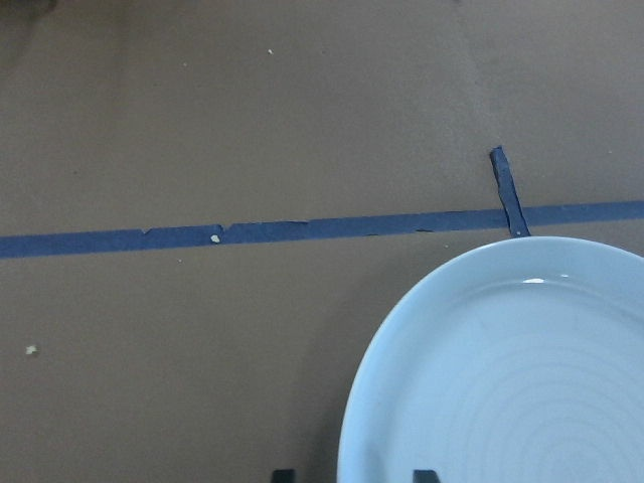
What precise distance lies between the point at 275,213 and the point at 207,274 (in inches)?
1.56

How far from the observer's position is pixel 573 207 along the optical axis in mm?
229

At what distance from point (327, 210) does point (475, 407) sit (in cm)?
10.1

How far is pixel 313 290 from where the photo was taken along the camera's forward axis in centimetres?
19.5

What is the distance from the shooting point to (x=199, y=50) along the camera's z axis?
241mm

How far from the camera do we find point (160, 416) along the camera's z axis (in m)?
0.169

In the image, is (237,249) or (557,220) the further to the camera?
(557,220)

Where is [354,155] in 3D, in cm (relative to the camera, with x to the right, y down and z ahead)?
(1.6, -4.3, 22.6)

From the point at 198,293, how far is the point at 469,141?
15.2 centimetres

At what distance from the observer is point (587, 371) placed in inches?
7.40

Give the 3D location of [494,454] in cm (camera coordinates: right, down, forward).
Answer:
(6.3, 7.7, 17.2)

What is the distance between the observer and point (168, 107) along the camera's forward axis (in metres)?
0.225

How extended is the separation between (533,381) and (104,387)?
6.44 inches

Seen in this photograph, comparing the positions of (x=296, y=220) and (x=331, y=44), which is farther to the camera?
(x=331, y=44)

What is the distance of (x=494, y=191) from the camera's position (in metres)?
0.227

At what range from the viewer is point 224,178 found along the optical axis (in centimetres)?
21.2

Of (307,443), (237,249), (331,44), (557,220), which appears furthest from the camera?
(331,44)

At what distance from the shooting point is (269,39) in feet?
0.820

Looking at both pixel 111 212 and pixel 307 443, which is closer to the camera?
pixel 307 443

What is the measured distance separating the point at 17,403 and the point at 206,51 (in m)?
0.180

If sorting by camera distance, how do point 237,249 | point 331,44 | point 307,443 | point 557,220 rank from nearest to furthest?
point 307,443
point 237,249
point 557,220
point 331,44

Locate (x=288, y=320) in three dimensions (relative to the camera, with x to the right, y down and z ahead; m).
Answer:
(-0.014, 0.031, 0.189)

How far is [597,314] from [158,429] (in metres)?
0.180
